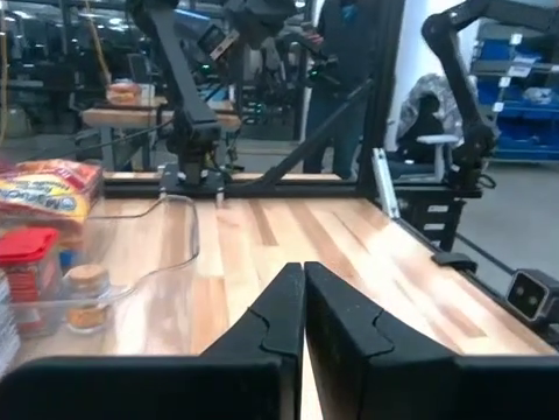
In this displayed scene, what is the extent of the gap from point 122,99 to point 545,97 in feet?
16.87

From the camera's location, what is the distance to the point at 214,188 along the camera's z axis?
738mm

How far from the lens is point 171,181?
75.1 cm

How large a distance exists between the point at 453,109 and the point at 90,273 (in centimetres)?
265.1

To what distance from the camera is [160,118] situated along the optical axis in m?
1.92

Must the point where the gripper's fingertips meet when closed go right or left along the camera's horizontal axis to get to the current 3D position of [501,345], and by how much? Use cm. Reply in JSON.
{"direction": "right", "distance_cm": 21.7}

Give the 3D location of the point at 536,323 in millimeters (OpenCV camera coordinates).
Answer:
(275, 122, 405)

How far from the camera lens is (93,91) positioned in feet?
13.54

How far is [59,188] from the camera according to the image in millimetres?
447

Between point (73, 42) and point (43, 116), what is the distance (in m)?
0.94

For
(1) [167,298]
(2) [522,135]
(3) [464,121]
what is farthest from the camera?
(2) [522,135]

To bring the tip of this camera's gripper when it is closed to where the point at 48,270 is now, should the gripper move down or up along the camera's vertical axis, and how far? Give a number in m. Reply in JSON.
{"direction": "down", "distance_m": 0.035}

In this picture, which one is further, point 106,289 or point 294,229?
point 294,229

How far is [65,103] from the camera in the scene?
424.8cm

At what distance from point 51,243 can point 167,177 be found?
42.3cm

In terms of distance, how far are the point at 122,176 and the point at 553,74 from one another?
18.303 ft

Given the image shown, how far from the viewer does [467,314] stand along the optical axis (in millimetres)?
431

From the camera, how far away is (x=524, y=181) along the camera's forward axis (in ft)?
15.21

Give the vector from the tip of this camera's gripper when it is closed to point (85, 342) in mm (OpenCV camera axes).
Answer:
(-177, 95, 212)

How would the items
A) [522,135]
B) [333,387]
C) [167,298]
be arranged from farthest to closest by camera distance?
[522,135] > [167,298] > [333,387]

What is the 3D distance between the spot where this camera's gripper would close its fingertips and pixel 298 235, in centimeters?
50.3

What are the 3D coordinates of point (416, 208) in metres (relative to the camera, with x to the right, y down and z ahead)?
(0.302, -0.004, 0.840)

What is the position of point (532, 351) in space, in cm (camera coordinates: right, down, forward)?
(25.4, 14.2, 37.8)

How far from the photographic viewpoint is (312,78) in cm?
232.8

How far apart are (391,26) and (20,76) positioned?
14.927ft

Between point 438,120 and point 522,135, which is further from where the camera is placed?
point 522,135

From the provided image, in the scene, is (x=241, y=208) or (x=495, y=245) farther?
(x=495, y=245)
